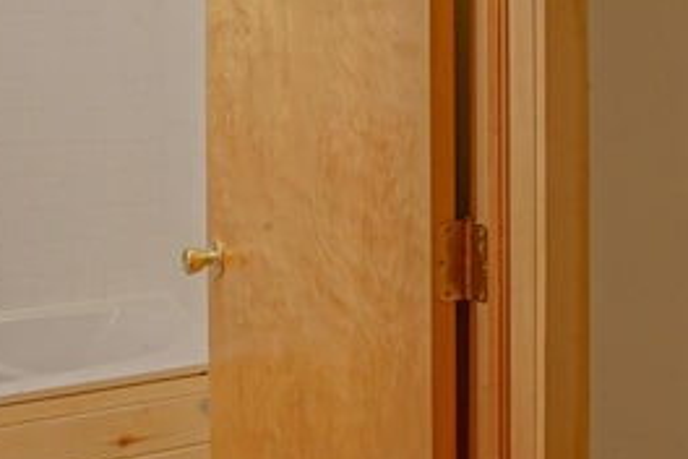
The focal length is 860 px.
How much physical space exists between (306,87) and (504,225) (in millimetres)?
413

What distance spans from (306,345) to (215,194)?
0.45 meters

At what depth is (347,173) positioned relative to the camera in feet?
3.43

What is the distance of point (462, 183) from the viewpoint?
898mm

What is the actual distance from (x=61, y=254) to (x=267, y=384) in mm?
2102

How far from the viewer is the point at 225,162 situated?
1.49 meters

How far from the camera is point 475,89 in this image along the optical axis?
87 cm

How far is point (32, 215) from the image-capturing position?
10.5ft

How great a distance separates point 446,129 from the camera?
2.86ft

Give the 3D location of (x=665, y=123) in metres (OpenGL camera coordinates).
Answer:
(0.32, 0.10, -0.82)

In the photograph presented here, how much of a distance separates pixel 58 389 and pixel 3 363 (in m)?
1.09

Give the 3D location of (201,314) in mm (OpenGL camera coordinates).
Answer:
(-450, -262, -2925)

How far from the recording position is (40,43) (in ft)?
10.3

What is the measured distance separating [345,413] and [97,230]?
2.37 m

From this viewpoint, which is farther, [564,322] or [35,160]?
[35,160]

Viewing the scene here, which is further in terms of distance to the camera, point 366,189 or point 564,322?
point 366,189

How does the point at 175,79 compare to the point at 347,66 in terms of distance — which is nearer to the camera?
the point at 347,66

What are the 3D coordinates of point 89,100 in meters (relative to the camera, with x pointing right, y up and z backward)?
(-0.92, 0.48, -3.22)

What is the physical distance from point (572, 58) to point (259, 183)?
0.67 metres

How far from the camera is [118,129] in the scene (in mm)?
3271

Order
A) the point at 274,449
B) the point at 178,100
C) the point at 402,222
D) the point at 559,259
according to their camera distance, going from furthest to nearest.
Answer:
the point at 178,100
the point at 274,449
the point at 402,222
the point at 559,259

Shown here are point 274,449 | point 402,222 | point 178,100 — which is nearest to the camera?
point 402,222

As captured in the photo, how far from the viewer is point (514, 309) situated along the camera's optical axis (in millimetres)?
829
